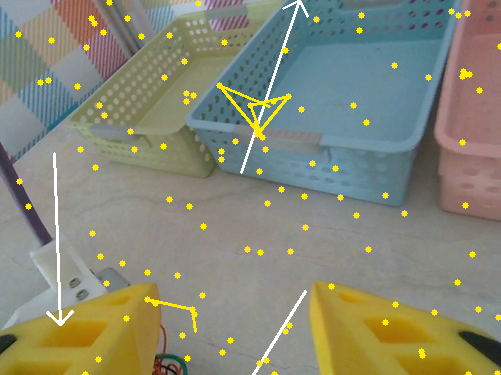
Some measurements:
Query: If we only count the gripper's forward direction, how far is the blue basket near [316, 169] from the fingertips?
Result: 192 mm
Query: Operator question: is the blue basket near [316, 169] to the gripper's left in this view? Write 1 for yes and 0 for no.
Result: 0
